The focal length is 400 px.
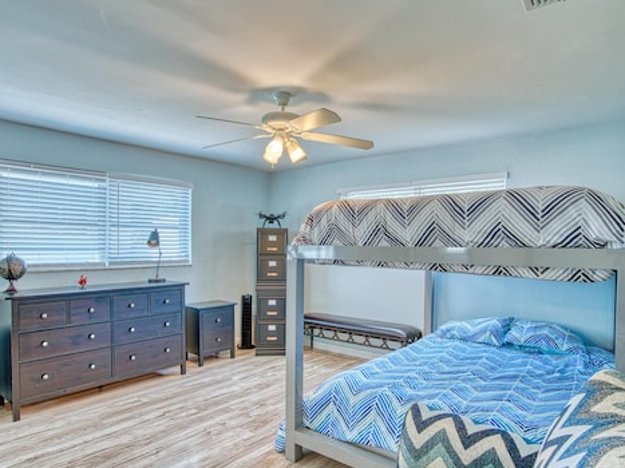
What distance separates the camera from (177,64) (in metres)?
2.33

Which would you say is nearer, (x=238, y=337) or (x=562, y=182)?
(x=562, y=182)

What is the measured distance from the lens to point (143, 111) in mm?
3178

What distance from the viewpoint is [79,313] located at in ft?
11.4

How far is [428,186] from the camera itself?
14.6 feet

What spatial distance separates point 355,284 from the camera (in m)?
5.03

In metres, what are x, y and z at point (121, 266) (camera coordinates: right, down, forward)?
(-2.05, 0.36, 4.27)

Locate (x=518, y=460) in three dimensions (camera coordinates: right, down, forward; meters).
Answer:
(0.73, 0.81, 1.38)

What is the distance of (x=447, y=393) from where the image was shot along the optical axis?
223 cm

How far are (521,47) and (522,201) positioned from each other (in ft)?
3.12

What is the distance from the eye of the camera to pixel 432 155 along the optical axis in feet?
14.5

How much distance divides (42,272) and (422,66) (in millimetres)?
3654

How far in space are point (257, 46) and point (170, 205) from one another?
121 inches

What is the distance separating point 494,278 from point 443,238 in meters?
2.39

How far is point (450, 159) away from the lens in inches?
168

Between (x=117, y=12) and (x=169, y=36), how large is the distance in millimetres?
256

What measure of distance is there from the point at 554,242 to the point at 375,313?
334 cm

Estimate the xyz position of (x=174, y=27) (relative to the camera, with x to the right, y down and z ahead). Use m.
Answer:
(-0.65, -0.98, 1.94)

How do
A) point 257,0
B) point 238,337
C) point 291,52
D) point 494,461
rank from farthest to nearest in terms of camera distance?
1. point 238,337
2. point 291,52
3. point 257,0
4. point 494,461

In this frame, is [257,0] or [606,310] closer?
[257,0]

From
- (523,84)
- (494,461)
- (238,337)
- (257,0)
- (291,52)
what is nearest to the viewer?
(494,461)

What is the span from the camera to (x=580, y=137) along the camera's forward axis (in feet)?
11.6

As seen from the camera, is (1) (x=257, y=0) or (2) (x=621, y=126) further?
(2) (x=621, y=126)
